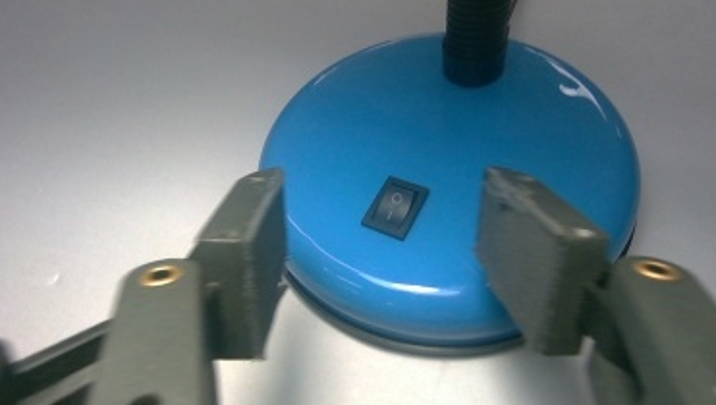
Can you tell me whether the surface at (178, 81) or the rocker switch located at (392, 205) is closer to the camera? The rocker switch located at (392, 205)
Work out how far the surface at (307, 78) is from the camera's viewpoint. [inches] 8.8 inches
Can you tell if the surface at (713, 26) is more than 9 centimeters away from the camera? Yes
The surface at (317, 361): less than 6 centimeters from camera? No
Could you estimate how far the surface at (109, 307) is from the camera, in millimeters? 161 millimeters
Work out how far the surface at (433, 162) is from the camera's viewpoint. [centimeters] 14.8 centimeters
